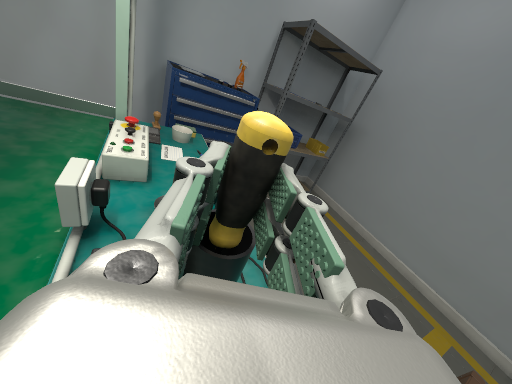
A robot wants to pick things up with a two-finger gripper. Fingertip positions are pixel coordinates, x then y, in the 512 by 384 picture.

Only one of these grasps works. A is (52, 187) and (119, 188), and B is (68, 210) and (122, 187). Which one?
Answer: A

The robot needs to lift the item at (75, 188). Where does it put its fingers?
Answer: [[53, 186], [117, 183]]

